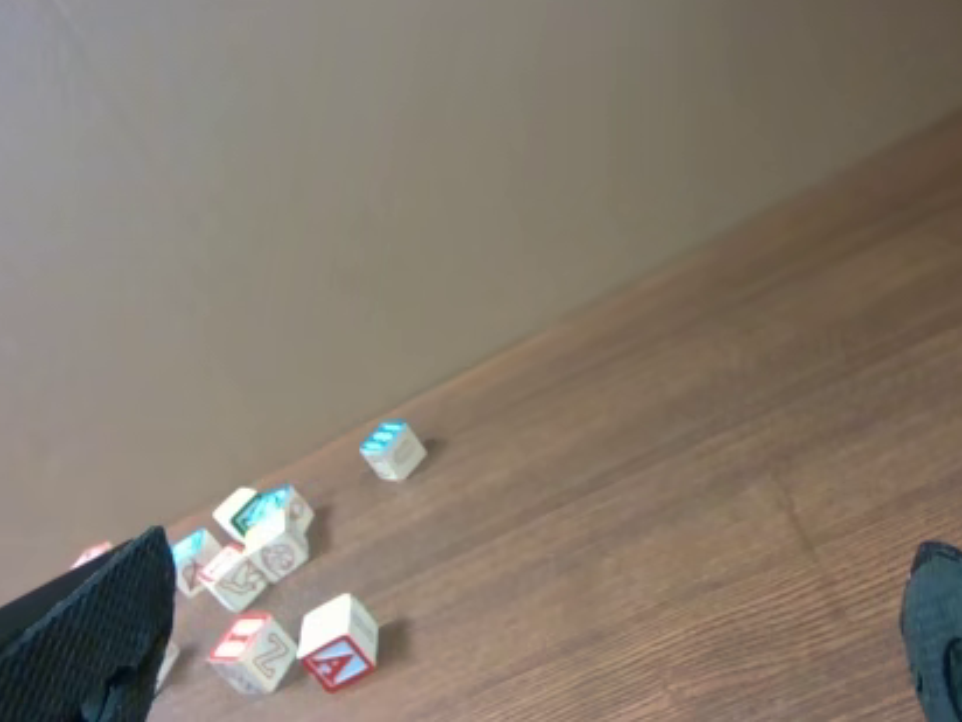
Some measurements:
depth of the blue-faced cube at pixel (393, 452) = 54.0 cm
the red-faced cube at pixel (342, 632) z-depth = 37.7 cm
the red-faced cube at pixel (342, 632) width, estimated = 3.8 cm
